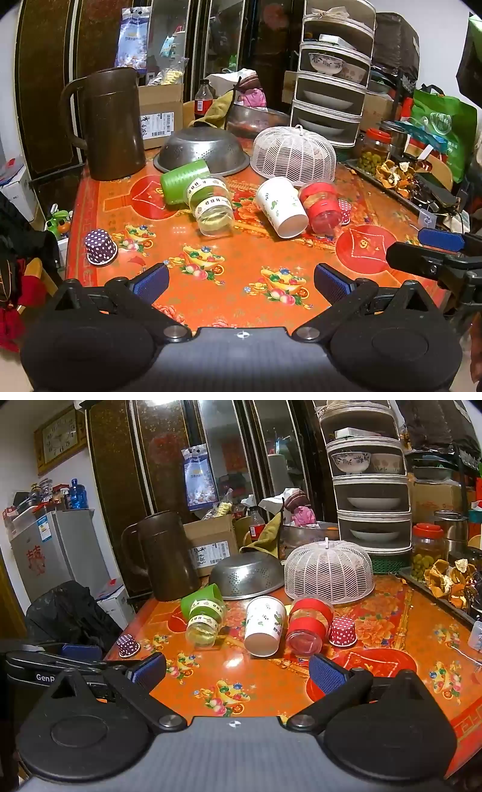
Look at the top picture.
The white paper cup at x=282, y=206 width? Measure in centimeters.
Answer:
5.7 cm
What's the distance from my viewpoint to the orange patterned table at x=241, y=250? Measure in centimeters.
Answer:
32.3 cm
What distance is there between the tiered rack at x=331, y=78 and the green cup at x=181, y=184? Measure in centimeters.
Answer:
50.7 cm
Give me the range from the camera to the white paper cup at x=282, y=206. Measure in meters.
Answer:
0.326 m
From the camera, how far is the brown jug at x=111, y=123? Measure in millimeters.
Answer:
407 mm
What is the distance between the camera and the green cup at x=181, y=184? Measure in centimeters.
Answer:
36.5 cm
